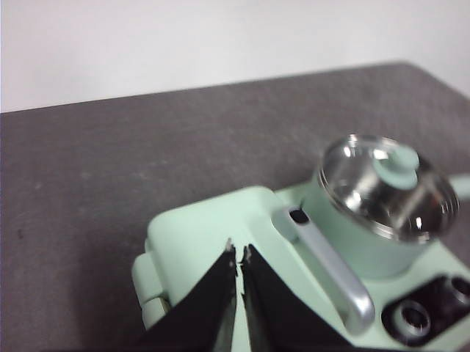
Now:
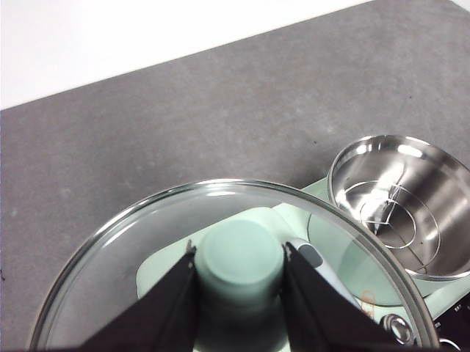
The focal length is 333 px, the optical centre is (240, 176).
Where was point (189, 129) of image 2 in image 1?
[199, 140]
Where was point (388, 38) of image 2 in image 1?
[374, 93]
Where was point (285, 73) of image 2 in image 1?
[285, 109]
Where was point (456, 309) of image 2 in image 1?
[426, 291]
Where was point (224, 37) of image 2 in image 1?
[235, 76]
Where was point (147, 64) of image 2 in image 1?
[168, 89]
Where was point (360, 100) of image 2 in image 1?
[348, 135]
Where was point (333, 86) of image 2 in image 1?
[325, 123]
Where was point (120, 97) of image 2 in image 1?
[142, 110]
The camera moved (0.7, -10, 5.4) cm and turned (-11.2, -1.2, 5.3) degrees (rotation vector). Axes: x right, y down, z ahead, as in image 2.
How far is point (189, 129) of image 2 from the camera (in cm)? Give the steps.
Same point in image 1: (199, 140)
Lens distortion: small
Corrected for the turn = (199, 140) rotated by (11.2, 1.2, -5.3) degrees = (198, 76)
Shift in y = 76 - 129 = -53 px
Pixels from centre = 76 - 176 = -100 px
Depth = (focal length · move down - pixels from centre · move ahead) / shift = (333 · (-10) - (-100) · 5.4) / (-53) = (-3330 - (-540)) / (-53) = -2790 / (-53) = 52.6 cm
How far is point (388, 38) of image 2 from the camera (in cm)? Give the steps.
Same point in image 1: (374, 93)
Lens distortion: small
Corrected for the turn = (374, 93) rotated by (11.2, 1.2, -5.3) degrees = (381, 4)
Shift in y = 4 - 38 = -34 px
Pixels from centre = 4 - 176 = -172 px
Depth = (focal length · move down - pixels from centre · move ahead) / shift = (333 · (-10) - (-172) · 5.4) / (-34) = (-3330 - (-928.8)) / (-34) = -2401.2 / (-34) = 70.6 cm
